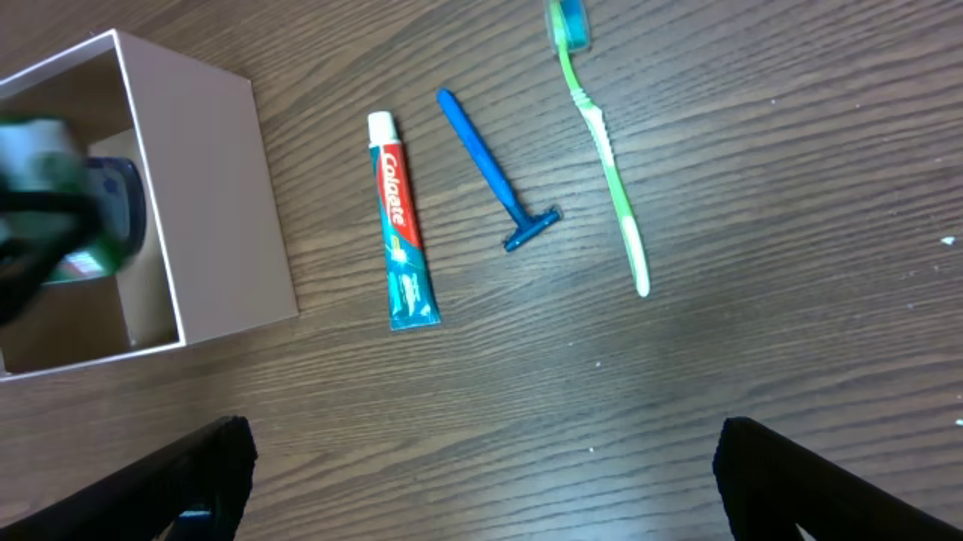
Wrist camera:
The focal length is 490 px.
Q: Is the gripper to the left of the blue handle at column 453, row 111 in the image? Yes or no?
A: No.
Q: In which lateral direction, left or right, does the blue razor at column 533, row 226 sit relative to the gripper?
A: Right.
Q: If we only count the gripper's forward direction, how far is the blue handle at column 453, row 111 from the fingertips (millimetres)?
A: 258 mm.
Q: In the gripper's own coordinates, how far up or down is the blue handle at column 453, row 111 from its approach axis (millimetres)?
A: Up by 32 mm.
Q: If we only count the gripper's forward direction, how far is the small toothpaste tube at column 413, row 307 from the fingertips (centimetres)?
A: 21.9 cm.
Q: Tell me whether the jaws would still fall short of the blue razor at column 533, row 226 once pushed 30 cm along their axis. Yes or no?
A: No.
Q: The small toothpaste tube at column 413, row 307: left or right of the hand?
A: Left.
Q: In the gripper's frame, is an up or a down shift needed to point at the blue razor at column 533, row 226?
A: Down.
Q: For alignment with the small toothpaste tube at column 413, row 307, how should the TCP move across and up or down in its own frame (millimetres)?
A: Left by 45 mm; down by 91 mm.
